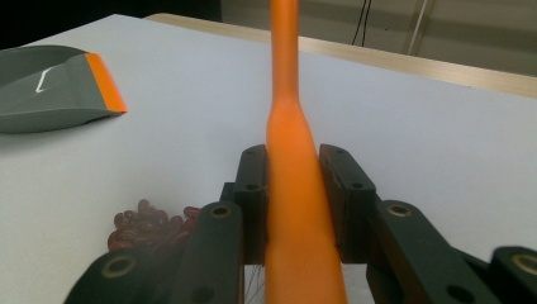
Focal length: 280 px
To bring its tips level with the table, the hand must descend 69 millimeters.
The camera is 150 millimeters above the table.
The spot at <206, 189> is 0 millimeters above the table.
